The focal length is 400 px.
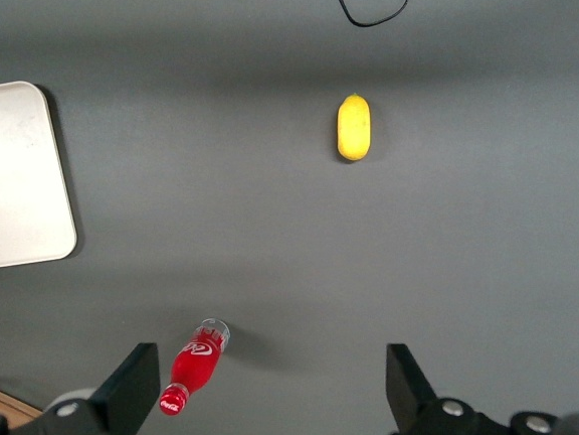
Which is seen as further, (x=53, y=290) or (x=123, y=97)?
(x=53, y=290)

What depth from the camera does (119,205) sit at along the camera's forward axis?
1.939ft

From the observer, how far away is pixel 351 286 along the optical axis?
0.597 m

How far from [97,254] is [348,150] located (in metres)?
0.401

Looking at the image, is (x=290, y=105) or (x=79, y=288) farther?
(x=79, y=288)

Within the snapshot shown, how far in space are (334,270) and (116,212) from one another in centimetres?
33.3

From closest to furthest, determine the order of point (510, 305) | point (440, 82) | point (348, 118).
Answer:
point (348, 118) → point (440, 82) → point (510, 305)

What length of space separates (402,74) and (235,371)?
1.649 ft

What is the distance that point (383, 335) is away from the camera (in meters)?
0.615

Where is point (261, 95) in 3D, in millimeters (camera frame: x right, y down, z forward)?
(-39, -172, 560)

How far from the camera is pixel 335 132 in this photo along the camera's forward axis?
564 millimetres

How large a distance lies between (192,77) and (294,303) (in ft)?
1.177

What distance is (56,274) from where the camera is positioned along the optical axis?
2.010 feet

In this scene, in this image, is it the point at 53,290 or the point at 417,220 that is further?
the point at 53,290

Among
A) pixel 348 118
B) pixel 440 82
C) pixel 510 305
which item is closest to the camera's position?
pixel 348 118

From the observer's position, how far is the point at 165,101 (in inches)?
22.30

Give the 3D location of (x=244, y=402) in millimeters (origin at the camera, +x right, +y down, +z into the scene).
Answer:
(-70, 290, 630)

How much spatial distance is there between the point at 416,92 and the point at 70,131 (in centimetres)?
49.3

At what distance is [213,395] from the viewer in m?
0.630

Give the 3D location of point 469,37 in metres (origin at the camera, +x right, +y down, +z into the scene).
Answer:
(0.243, -0.242, 0.538)

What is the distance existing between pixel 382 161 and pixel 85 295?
1.599 ft

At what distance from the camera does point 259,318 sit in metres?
0.609

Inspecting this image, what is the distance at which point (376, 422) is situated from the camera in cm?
63.4
